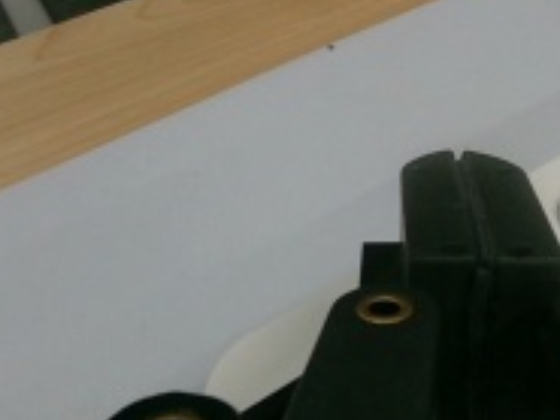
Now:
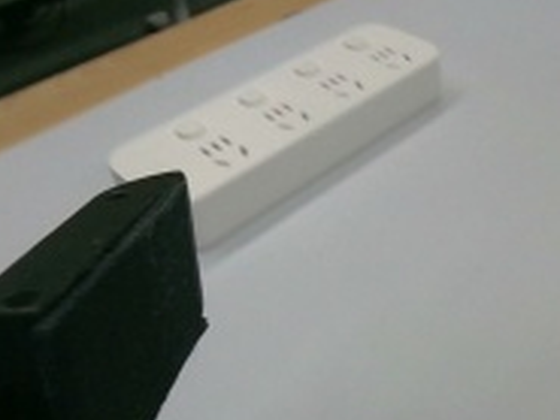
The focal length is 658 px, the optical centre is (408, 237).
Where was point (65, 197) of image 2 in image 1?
[101, 377]
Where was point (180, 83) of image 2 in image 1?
[373, 68]
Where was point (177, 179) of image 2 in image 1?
on the gripper
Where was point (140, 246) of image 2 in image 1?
on the gripper
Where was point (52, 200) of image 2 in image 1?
[72, 384]
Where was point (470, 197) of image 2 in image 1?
out of view
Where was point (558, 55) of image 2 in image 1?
out of view
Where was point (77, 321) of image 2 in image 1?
on the gripper
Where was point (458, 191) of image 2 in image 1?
out of view
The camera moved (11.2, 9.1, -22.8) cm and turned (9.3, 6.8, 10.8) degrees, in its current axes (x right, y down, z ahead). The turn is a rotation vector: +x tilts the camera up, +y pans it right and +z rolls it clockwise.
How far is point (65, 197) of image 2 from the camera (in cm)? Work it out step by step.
Match in image 1: (101, 377)
Lens distortion: small
Corrected for the turn = (101, 377) rotated by (-9.3, -6.8, -10.8) degrees = (25, 578)
Parallax in y = 578 - 197 = 381 px
Pixels from centre = 578 - 237 = 341 px
Depth = (focal length * move down - pixels from centre * move ahead) / parallax = (658 * 9.1 - 341 * (-22.8)) / 381 = (5987.8 - (-7774.8)) / 381 = 13762.6 / 381 = 36.1 cm
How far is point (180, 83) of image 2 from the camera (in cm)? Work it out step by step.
Match in image 1: (373, 68)
Lens distortion: small
Corrected for the turn = (373, 68) rotated by (-9.3, -6.8, -10.8) degrees = (275, 193)
Parallax in y = 193 - 83 = 110 px
Pixels from centre = 193 - 237 = -44 px
Depth = (focal length * move down - pixels from centre * move ahead) / parallax = (658 * 9.1 - (-44) * (-22.8)) / 110 = (5987.8 - 1003.2) / 110 = 4984.6 / 110 = 45.3 cm
